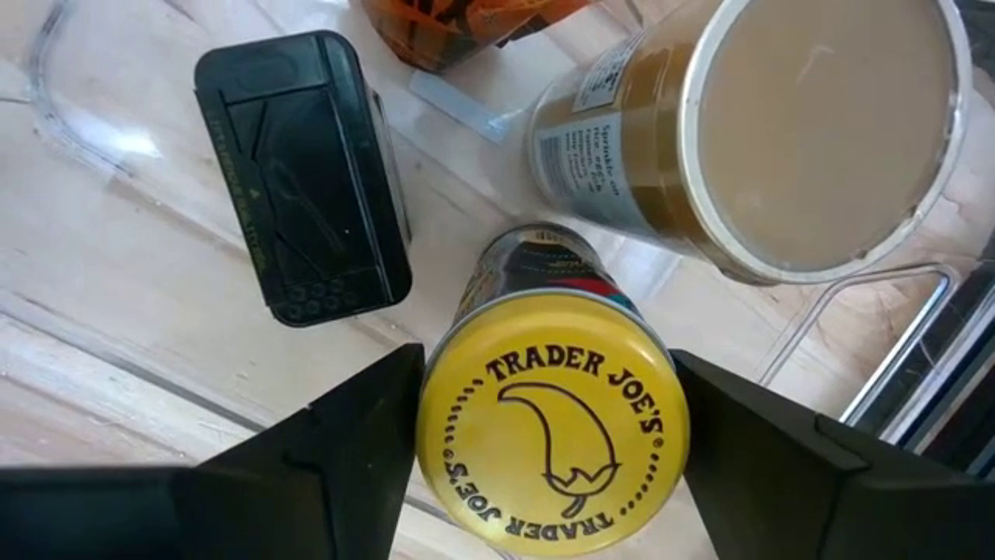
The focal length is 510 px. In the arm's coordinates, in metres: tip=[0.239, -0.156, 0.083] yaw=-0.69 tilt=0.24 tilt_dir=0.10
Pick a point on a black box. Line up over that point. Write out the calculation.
Black box: pixel (303, 178)
Spot straight below the gripper: (546, 366)
Gap right in the image ≈ -0.049 m
Gap up in the image ≈ 0.040 m
Image right, in the arm's axes = (cos(yaw), sin(yaw)) = (cos(-0.69), sin(-0.69)) = (0.771, -0.637)
Image up, in the arm's axes = (-sin(yaw), cos(yaw)) = (0.637, 0.771)
Move = gap right × image right + gap up × image up = -0.049 × (0.771, -0.637) + 0.040 × (0.637, 0.771) = (-0.012, 0.062) m
Goal = tip + move = (0.239, -0.156) + (-0.012, 0.062) = (0.227, -0.094) m
Length of the move = √((-0.012)² + 0.062²) = 0.063 m
Lined up before moving (within 0.02 m)? 0.063 ≥ 0.02, so no
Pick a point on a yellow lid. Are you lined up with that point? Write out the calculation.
Yellow lid: pixel (554, 428)
Spot straight below the gripper: (546, 366)
Gap right in the image ≈ -0.005 m
Gap up in the image ≈ -0.002 m
Image right, in the arm's axes = (cos(yaw), sin(yaw)) = (cos(-0.69), sin(-0.69)) = (0.771, -0.637)
Image up, in the arm's axes = (-sin(yaw), cos(yaw)) = (0.637, 0.771)
Move = gap right × image right + gap up × image up = -0.005 × (0.771, -0.637) + (-0.002) × (0.637, 0.771) = (-0.005, 0.002) m
Goal = tip + move = (0.239, -0.156) + (-0.005, 0.002) = (0.234, -0.154) m
Length of the move = √((-0.005)² + 0.002²) = 0.005 m
Lined up (within 0.02 m)? 0.005 < 0.02, so yes
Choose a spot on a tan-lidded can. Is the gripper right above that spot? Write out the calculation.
Tan-lidded can: pixel (809, 126)
Spot straight below the gripper: (546, 366)
Gap right in the image ≈ 0.040 m
Gap up in the image ≈ 0.049 m
Image right, in the arm's axes = (cos(yaw), sin(yaw)) = (cos(-0.69), sin(-0.69)) = (0.771, -0.637)
Image up, in the arm's axes = (-sin(yaw), cos(yaw)) = (0.637, 0.771)
Move = gap right × image right + gap up × image up = 0.040 × (0.771, -0.637) + 0.049 × (0.637, 0.771) = (0.062, 0.012) m
Goal = tip + move = (0.239, -0.156) + (0.062, 0.012) = (0.301, -0.144) m
Length of the move = √(0.062² + 0.012²) = 0.063 m
Lined up (within 0.02 m)? 0.063 ≥ 0.02, so no
